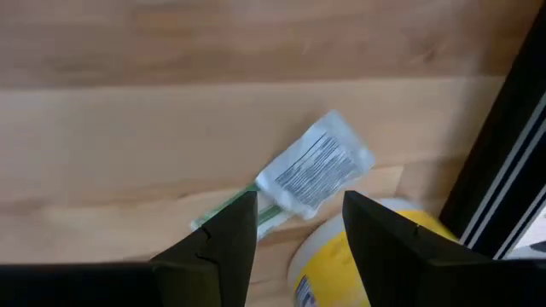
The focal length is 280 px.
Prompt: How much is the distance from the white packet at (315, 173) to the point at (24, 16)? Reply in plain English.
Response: Roughly 12.7 cm.

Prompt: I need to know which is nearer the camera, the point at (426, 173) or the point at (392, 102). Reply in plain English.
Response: The point at (392, 102) is closer.

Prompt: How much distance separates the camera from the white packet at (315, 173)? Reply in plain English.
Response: Depth: 14.8 cm.

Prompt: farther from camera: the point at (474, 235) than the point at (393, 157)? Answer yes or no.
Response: yes

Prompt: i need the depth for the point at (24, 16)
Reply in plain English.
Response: Roughly 8.3 cm.

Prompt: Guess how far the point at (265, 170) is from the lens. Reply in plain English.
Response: Roughly 13.8 cm from the viewpoint.

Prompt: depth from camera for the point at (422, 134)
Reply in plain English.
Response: 15.5 cm, roughly.

